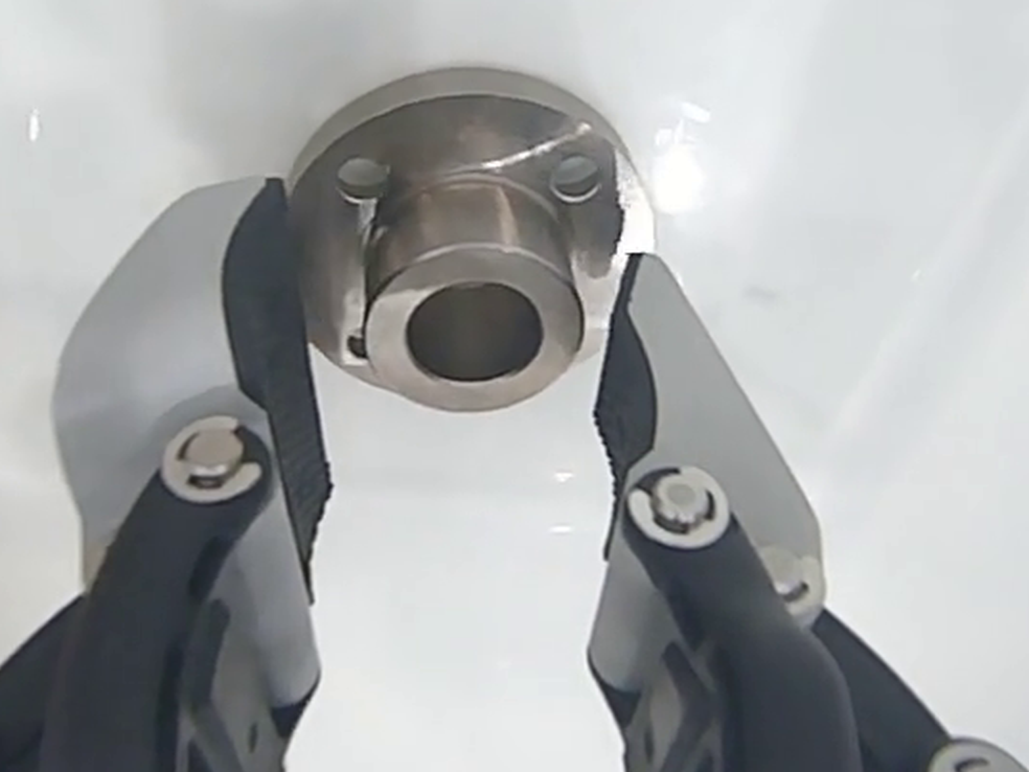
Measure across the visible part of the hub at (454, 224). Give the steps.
Actual size ~ 4.9 cm
Opposite edges: (391, 391), (512, 74)
Size in pixels = sqrt((512 - 391)**2 + (391 - 74)**2) = 339 px
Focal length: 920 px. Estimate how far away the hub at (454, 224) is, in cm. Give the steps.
Depth = focal length * actual size / size in pixels = 920 * 4.9 / 339 = 13.3 cm
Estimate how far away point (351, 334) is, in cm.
13.8
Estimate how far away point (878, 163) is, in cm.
14.2
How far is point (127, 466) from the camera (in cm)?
9.7
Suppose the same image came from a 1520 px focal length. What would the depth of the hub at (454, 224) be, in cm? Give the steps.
Depth = focal length * actual size / size in pixels = 1520 * 4.9 / 339 = 22.0 cm
